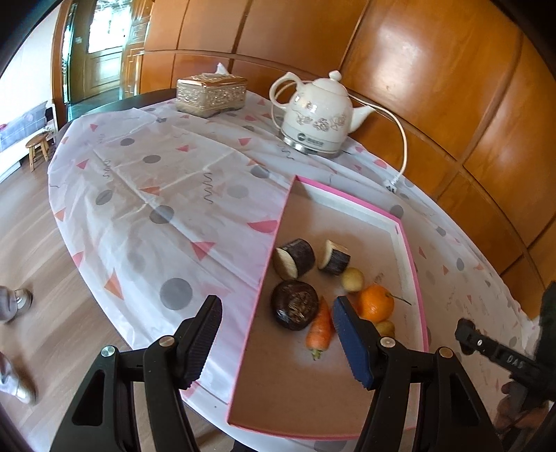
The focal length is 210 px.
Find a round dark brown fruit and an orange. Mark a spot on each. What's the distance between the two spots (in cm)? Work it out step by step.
Round dark brown fruit: at (294, 309), depth ~ 16.8 cm
Orange: at (375, 308), depth ~ 18.5 cm
Difference across the image ~ 8.2 cm
Depth difference = 18.5 - 16.8 = 1.7 cm
Distance = sqrt(difference across the image**2 + depth difference**2) = sqrt(8.2**2 + 1.7**2) = 8.4 cm
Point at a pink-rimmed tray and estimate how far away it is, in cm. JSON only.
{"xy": [414, 275], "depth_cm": 23.4}
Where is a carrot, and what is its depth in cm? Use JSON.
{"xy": [320, 329], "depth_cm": 16.7}
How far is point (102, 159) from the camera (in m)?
0.26
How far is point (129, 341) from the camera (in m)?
0.16
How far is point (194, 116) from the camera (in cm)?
41.8
